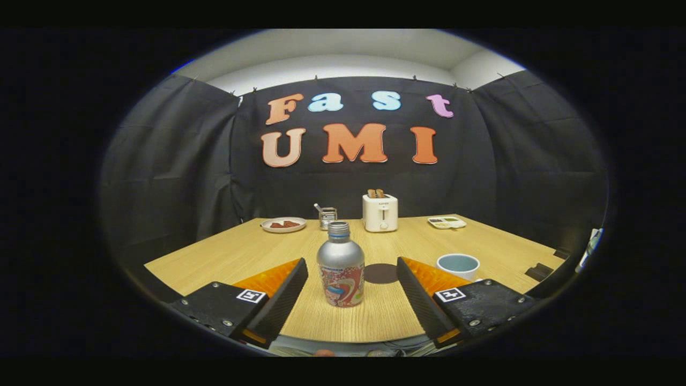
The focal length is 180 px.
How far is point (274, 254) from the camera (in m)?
0.448
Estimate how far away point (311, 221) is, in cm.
85.3
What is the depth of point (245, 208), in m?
0.933
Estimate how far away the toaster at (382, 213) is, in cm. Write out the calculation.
Physical size ≈ 13.3 cm
Opposite edges: (362, 213), (397, 213)
Size in the image = 397 − 362 = 35 px
Distance from the camera = focal length × physical size ÷ size in the image = 180 × 13.3 ÷ 35 = 68.4 cm
